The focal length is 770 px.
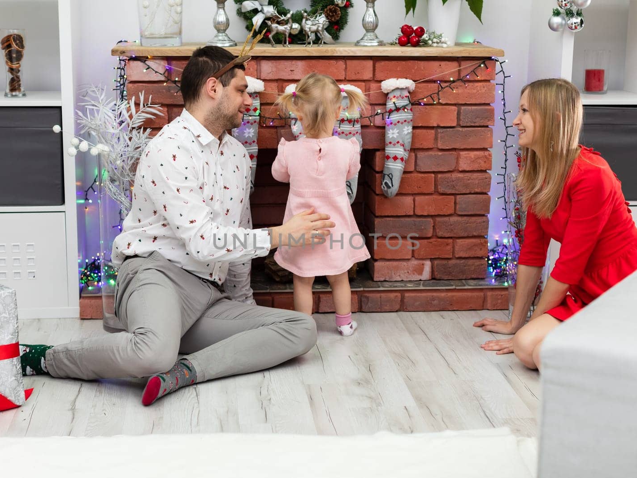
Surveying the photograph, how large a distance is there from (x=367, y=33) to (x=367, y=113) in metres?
0.31

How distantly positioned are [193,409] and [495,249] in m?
1.78

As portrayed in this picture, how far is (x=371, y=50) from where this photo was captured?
114 inches

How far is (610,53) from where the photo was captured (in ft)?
11.0

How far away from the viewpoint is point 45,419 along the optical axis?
2123 millimetres

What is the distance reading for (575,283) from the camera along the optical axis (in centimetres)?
248

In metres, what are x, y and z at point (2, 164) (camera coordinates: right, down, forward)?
(-1.18, -0.28, 2.88)

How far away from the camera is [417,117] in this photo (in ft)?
9.80

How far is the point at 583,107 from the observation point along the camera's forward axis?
3060 mm

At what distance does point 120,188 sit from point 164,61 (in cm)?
50

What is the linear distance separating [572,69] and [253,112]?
4.91 ft

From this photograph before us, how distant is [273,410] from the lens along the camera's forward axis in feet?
7.17

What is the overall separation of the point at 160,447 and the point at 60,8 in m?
1.72

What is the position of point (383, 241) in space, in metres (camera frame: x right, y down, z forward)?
(0.26, 0.01, 3.11)

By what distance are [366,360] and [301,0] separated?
1523mm

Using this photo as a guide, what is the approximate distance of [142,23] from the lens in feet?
9.45

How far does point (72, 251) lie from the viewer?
117 inches

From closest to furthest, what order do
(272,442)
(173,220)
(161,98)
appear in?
(272,442) → (173,220) → (161,98)

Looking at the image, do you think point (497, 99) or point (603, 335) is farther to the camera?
point (497, 99)

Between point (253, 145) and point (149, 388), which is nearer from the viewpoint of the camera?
point (149, 388)

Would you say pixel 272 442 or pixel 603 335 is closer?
pixel 603 335

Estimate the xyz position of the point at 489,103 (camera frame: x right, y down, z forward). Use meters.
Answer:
(0.67, -0.53, 3.02)

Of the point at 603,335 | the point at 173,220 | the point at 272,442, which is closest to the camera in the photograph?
the point at 603,335
